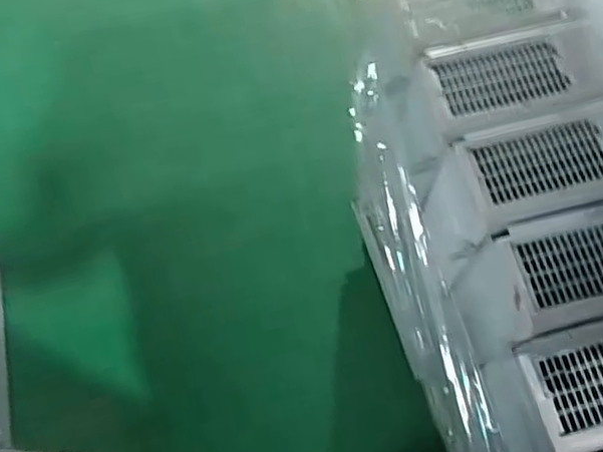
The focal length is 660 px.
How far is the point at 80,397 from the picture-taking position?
157.5cm

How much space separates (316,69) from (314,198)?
0.321m

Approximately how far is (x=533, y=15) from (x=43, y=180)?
4.185ft

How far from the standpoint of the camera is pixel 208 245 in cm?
172.8

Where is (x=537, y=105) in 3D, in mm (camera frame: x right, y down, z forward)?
(271, -138, 752)

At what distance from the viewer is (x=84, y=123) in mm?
1715

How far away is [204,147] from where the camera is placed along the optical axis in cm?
174.1

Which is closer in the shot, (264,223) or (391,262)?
(391,262)

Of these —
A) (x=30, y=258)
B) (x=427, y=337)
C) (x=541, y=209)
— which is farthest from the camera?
(x=30, y=258)

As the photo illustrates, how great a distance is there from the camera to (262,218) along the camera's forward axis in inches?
67.67

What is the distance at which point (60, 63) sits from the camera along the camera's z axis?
1716 millimetres

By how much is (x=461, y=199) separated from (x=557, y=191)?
0.108 metres

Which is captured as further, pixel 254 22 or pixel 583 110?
pixel 254 22

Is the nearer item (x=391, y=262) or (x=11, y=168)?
(x=391, y=262)

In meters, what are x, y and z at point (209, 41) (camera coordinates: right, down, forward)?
(-0.234, -0.473, 1.734)

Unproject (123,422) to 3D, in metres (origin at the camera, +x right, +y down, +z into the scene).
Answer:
(-0.408, 0.456, 1.546)

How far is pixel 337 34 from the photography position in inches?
63.98

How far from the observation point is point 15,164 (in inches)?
65.94

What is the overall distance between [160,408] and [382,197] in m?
0.831

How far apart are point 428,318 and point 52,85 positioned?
4.169ft

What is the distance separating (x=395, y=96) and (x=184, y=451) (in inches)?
37.40

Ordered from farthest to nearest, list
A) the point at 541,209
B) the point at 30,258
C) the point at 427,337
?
the point at 30,258 → the point at 427,337 → the point at 541,209

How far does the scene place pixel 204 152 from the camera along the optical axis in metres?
1.741
